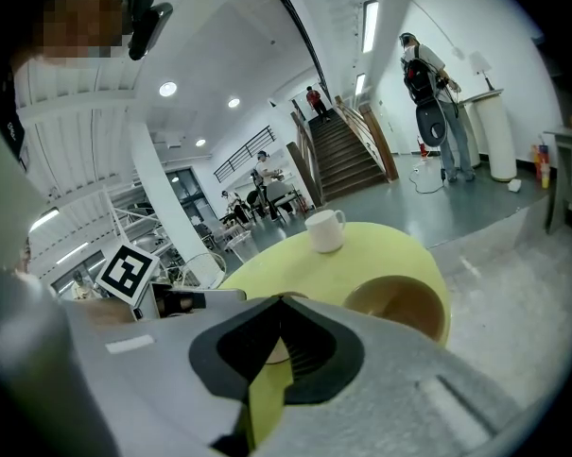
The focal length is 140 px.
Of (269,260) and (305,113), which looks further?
(305,113)

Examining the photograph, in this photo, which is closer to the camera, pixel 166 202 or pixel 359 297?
pixel 359 297

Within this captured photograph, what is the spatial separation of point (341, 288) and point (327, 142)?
438.0cm

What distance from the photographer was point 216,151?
6.86 m

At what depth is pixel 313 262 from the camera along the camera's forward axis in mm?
373

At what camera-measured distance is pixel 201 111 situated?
450.0cm

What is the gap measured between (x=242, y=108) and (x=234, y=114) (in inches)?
19.86

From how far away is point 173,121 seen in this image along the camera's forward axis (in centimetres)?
406.2

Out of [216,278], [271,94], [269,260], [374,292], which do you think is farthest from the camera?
[271,94]

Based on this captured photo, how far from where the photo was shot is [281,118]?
279.8 cm

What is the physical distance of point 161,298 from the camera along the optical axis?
132mm

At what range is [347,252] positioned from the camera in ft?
1.11

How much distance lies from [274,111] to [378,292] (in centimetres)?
363.3

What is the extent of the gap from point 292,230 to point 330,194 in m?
1.07

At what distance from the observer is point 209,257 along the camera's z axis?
160.1 cm

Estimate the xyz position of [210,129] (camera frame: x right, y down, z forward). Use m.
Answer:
(-3.780, -4.976, 5.793)

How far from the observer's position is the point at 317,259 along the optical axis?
37.8 cm

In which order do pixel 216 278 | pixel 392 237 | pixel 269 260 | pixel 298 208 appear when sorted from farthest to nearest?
pixel 298 208
pixel 216 278
pixel 269 260
pixel 392 237

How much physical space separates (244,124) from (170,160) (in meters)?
4.24

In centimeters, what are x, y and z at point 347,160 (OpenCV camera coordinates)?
(133.1, -146.9, 277.8)

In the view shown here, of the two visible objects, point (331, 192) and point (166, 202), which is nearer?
point (166, 202)

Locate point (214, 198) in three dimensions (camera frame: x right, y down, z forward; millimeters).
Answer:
(-3955, -1637, 7273)

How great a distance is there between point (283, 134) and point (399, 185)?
215.0 centimetres
